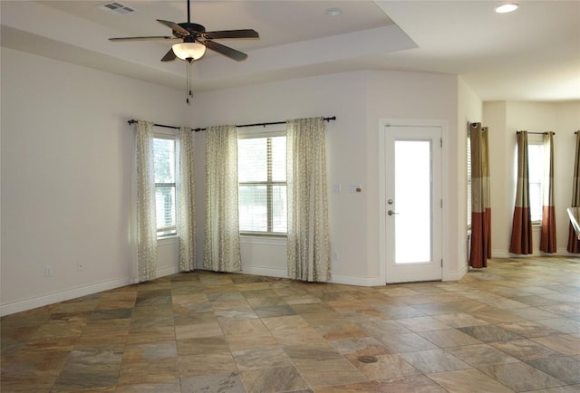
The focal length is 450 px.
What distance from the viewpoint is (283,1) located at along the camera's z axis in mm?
4383

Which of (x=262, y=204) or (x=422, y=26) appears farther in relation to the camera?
(x=262, y=204)

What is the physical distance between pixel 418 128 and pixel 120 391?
4698 mm

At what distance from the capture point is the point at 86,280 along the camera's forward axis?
5645mm

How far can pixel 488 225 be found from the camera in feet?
24.0

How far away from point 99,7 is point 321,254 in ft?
12.8

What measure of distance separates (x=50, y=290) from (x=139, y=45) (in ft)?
10.2

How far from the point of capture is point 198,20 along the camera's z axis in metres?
4.89

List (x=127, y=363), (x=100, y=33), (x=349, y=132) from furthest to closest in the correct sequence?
1. (x=349, y=132)
2. (x=100, y=33)
3. (x=127, y=363)

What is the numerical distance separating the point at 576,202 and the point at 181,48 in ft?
25.2

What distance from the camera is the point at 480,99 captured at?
789 centimetres

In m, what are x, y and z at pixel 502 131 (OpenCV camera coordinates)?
(3.86, -1.18, 8.19)

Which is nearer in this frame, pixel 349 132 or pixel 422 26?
pixel 422 26

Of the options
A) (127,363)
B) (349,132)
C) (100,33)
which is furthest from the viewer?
(349,132)

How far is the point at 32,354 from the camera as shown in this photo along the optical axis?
12.2 ft

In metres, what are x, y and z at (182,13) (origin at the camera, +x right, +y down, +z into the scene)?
(-1.12, -1.91, 4.69)

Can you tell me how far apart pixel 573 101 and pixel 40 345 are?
9.05 meters

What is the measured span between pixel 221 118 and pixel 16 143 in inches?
114

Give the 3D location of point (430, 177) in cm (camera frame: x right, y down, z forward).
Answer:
(192, -26, 612)

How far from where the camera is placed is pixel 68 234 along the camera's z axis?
17.8 feet

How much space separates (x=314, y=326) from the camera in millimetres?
4355

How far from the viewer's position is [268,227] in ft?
22.0

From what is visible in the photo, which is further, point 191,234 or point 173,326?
point 191,234
